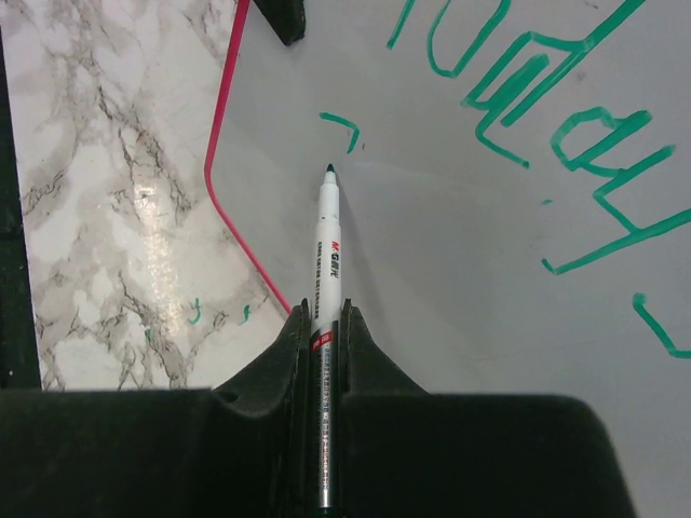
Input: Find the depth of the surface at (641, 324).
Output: Roughly 11.7cm.
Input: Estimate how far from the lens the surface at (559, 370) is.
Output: Roughly 14.4cm.
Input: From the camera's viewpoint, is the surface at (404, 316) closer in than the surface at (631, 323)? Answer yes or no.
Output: No.
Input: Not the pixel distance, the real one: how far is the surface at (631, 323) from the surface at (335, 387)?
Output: Roughly 9.2cm.
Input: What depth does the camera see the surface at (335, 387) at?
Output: Roughly 7.9cm.
